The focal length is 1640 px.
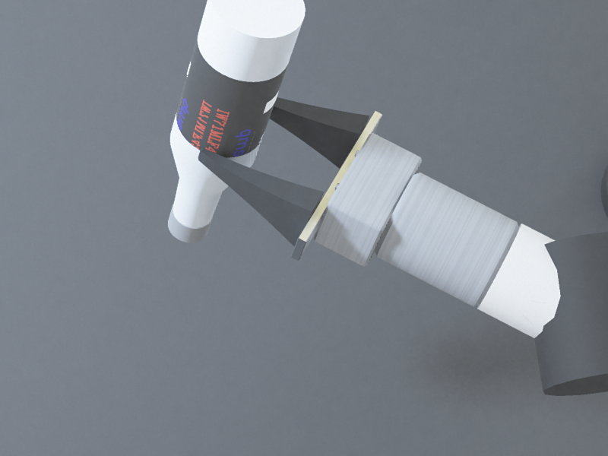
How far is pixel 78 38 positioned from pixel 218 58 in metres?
0.48

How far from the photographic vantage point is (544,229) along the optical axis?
1.43 metres

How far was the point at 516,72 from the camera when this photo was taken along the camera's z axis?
1.47 m

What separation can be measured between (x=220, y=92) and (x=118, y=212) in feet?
1.37

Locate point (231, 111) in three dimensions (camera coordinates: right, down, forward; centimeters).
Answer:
(-4.6, -7.4, 104.6)

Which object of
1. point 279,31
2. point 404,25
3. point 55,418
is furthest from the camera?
point 404,25

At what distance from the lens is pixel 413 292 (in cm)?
141.3

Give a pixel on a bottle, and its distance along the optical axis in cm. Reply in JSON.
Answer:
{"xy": [228, 99], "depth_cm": 103.8}

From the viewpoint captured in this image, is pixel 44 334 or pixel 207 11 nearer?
pixel 207 11

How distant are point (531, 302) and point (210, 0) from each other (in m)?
0.28

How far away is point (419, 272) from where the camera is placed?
1072 millimetres

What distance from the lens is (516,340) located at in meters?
1.40

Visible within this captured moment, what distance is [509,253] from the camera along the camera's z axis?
1053mm

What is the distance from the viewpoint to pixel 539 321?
1057 mm

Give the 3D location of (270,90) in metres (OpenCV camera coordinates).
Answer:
(-0.021, -0.087, 1.043)

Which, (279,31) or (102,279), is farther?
(102,279)

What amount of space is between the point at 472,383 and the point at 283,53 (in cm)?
47.2

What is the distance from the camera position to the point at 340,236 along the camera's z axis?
1070 mm
